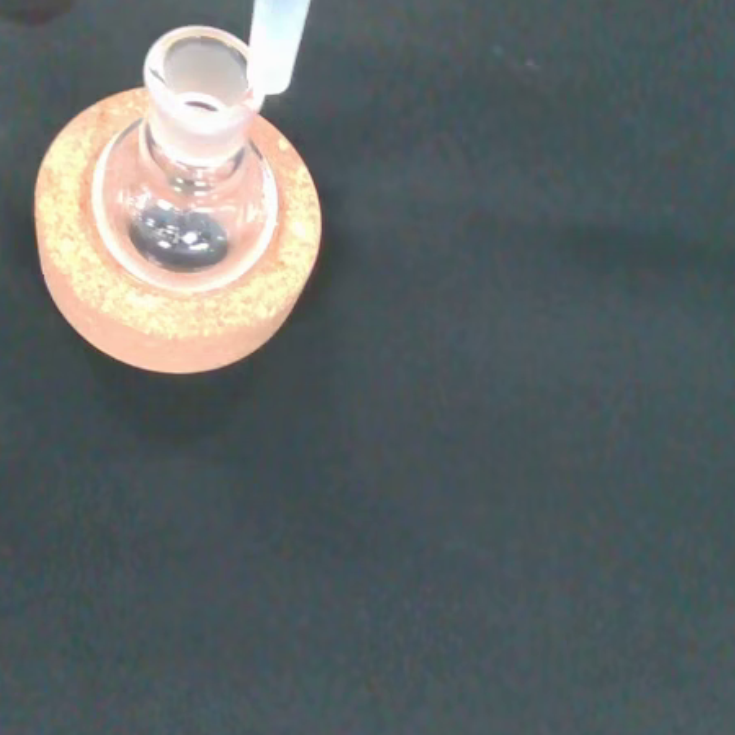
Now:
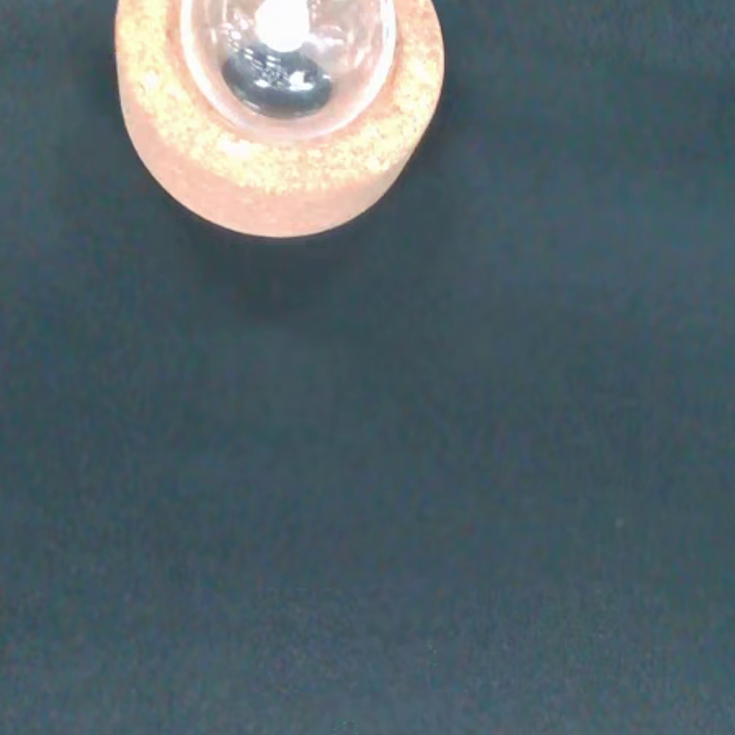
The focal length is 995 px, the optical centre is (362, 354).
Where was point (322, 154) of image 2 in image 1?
[217, 304]
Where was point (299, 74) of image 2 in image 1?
[195, 236]
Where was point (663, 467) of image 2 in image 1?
[528, 565]
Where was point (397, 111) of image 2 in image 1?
[282, 266]
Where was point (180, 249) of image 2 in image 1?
[94, 387]
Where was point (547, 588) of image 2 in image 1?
[429, 679]
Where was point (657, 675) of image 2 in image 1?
out of view
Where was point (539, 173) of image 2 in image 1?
[412, 310]
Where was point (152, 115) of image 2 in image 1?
[68, 275]
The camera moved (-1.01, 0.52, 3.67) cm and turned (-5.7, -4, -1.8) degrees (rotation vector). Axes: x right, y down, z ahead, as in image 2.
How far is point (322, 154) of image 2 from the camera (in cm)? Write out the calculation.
In image 1: (217, 304)
Lens distortion: small
Corrected for the turn = (217, 304) rotated by (5.7, 4, 1.8) degrees = (289, 201)
Shift in y = 201 - 154 = 47 px
Pixels from centre = 201 - 354 = -153 px
Depth = (focal length * move down - pixels from centre * move ahead) / shift = (995 * 0.52 - (-153) * 3.67) / 47 = (517.4 - (-561.51)) / 47 = 1078.91 / 47 = 23.0 cm
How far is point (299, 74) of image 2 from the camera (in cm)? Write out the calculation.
In image 1: (195, 236)
Lens distortion: small
Corrected for the turn = (195, 236) rotated by (5.7, 4, 1.8) degrees = (269, 131)
Shift in y = 131 - 74 = 57 px
Pixels from centre = 131 - 354 = -223 px
Depth = (focal length * move down - pixels from centre * move ahead) / shift = (995 * 0.52 - (-223) * 3.67) / 57 = (517.4 - (-818.41)) / 57 = 1335.81 / 57 = 23.4 cm
